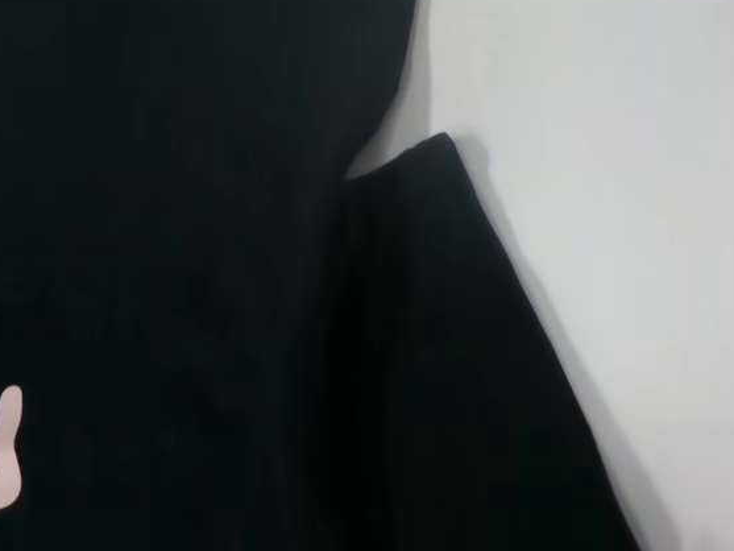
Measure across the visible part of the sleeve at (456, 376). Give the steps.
Real size ≈ 7.0 cm
Opposite edges: (328, 430), (548, 339)
Size in pixels = √((548 - 328)² + (430 - 339)²) = 238 px
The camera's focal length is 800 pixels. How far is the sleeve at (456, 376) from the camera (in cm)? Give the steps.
Distance from the camera = focal length · real size / size in pixels = 800 · 7.0 / 238 = 23.5 cm
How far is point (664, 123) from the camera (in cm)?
23.3
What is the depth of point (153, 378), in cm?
28.8
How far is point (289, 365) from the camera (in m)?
0.24
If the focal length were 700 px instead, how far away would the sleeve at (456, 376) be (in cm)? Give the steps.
Distance from the camera = focal length · real size / size in pixels = 700 · 7.0 / 238 = 20.6 cm
